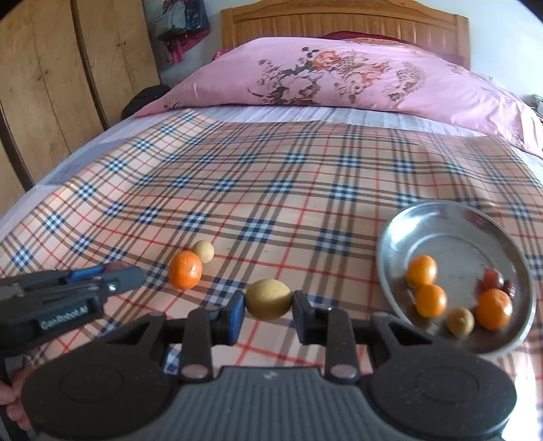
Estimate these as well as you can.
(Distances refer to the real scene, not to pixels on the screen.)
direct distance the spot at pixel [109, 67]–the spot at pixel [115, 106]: 35.9 cm
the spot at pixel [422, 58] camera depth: 73.7 cm
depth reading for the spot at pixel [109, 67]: 138.6 cm
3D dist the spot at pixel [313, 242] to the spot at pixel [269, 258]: 5.6 cm
